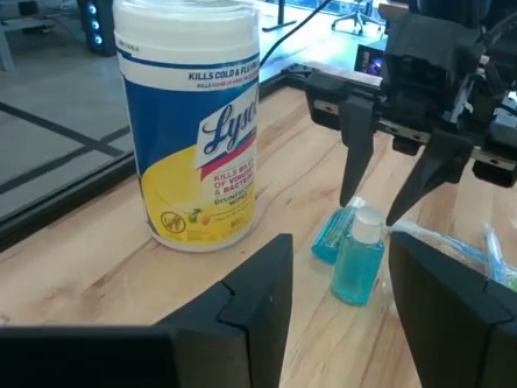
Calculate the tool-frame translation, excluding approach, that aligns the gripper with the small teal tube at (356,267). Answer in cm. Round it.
You'd move 3 centimetres to the right and 11 centimetres down.

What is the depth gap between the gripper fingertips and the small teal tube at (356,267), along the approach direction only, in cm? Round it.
About 17 centimetres, forward only.

